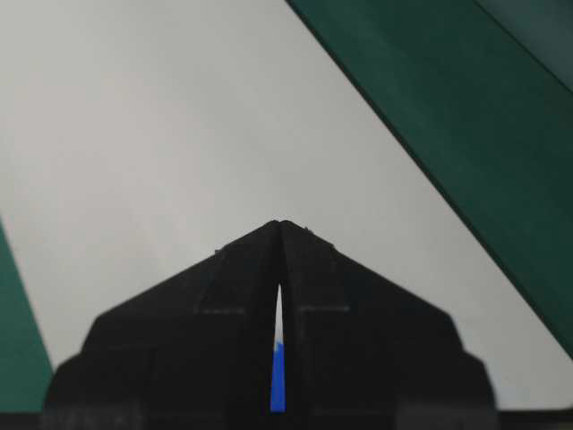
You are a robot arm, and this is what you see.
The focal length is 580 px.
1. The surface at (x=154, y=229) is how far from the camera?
32.7 cm
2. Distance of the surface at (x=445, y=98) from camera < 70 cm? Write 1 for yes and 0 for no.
1
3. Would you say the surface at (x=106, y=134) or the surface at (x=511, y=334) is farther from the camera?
The surface at (x=106, y=134)
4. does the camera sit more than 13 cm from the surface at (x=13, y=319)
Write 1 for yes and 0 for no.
1
